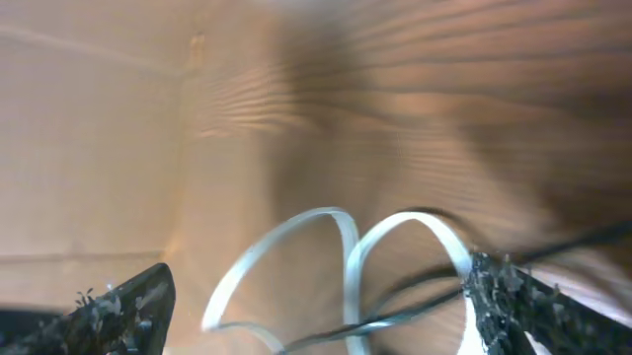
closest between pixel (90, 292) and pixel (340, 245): pixel (340, 245)
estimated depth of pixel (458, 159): 5.9 in
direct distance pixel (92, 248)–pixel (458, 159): 27.3 in
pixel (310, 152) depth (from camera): 10.2 in
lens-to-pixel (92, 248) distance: 24.1 in
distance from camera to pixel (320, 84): 10.0 in
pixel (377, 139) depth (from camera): 7.7 in
